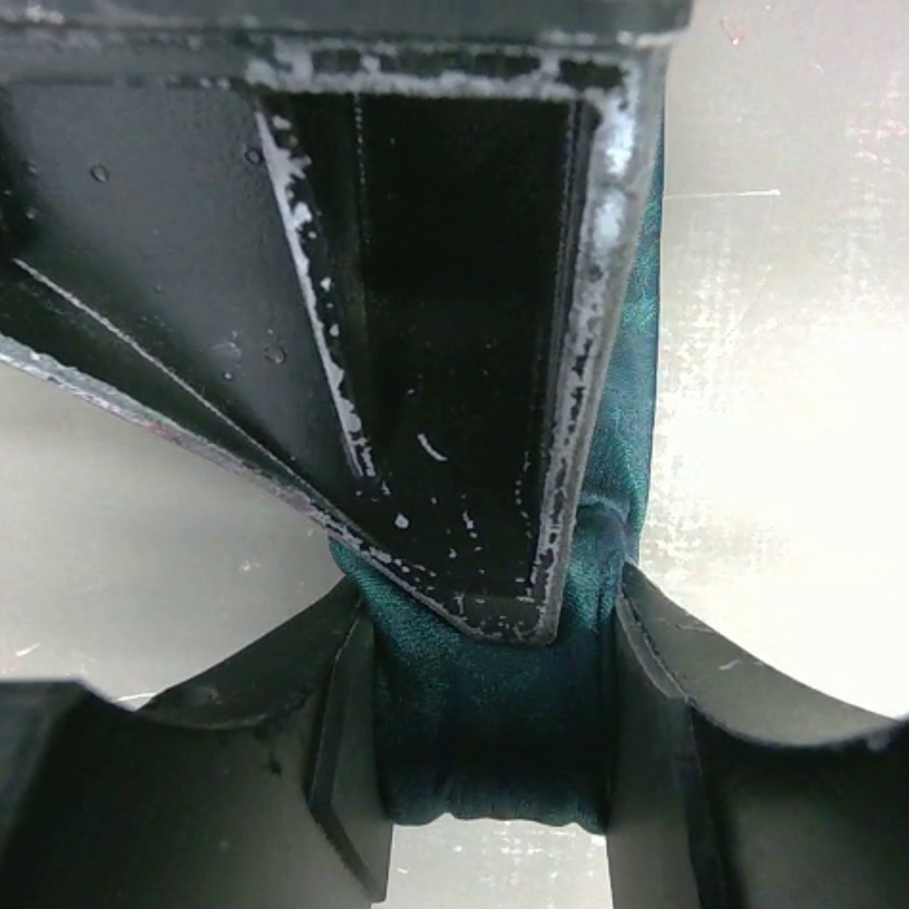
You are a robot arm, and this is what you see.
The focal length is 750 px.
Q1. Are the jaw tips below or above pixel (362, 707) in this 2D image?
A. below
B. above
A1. B

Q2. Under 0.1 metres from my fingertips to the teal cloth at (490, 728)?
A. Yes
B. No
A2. A

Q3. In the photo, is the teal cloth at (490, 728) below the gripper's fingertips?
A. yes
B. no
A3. A

